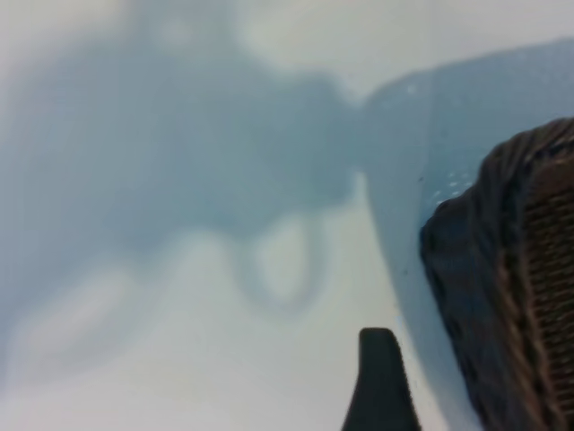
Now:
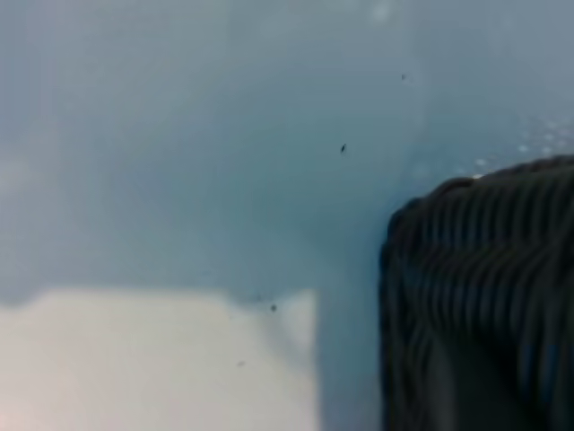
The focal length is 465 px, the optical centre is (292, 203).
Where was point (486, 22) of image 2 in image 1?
[442, 65]
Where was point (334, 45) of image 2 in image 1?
[355, 106]
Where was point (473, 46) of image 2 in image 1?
[438, 80]
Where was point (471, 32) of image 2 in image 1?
[434, 74]
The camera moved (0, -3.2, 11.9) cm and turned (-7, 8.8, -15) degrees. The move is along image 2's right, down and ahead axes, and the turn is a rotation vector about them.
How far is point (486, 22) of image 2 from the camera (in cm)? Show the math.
Match in image 1: (442, 65)
Lens distortion: small
Corrected for the turn = (442, 65) rotated by (7, -8.8, 15) degrees = (409, 44)
Disparity in x = 409 - 486 = -77 px
Pixels from centre = 409 - 292 = 117 px
Depth = (focal length * move right - pixels from centre * move ahead) / disparity = (465 * 0 - 117 * 11.9) / (-77) = (0 - 1392.3) / (-77) = -1392.3 / (-77) = 18.1 cm
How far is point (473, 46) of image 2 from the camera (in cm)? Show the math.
Match in image 1: (438, 80)
Lens distortion: small
Corrected for the turn = (438, 80) rotated by (7, -8.8, 15) degrees = (401, 57)
Disparity in x = 401 - 473 = -72 px
Pixels from centre = 401 - 292 = 109 px
Depth = (focal length * move right - pixels from centre * move ahead) / disparity = (465 * 0 - 109 * 11.9) / (-72) = (0 - 1297.1) / (-72) = -1297.1 / (-72) = 18.0 cm
